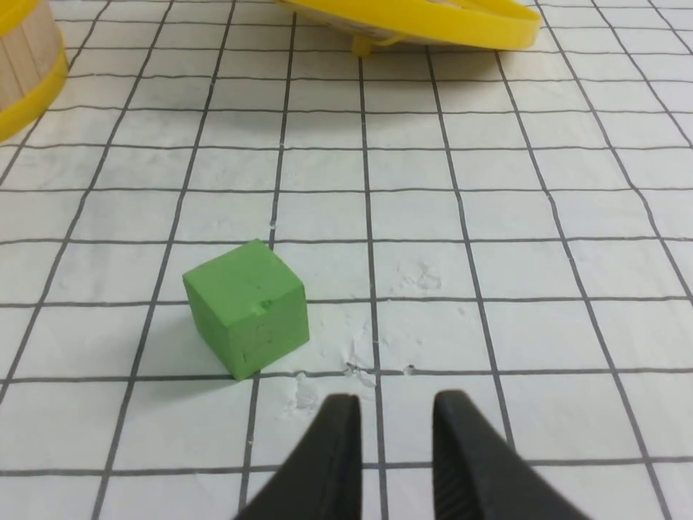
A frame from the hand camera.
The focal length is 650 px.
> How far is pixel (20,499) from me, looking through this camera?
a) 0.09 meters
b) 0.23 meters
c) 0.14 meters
b
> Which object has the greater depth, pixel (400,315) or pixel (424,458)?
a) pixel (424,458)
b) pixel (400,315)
b
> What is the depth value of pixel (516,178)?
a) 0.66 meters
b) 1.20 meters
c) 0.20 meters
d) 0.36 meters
d
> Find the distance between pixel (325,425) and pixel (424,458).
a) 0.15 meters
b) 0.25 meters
a
